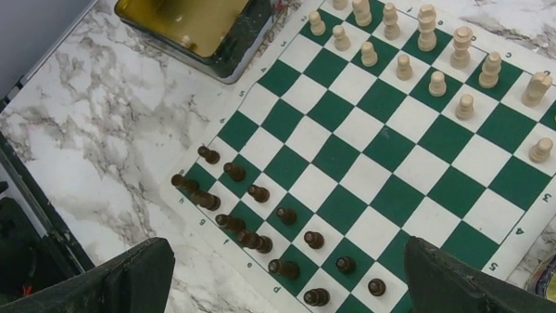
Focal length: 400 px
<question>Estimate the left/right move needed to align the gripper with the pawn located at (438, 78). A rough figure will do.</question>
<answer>131 millimeters right</answer>
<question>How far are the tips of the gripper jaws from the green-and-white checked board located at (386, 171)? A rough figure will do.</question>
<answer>253 millimeters</answer>
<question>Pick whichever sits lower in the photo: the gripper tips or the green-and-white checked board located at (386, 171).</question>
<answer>the gripper tips</answer>
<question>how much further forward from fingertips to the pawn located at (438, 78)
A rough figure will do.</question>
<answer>233 millimeters</answer>
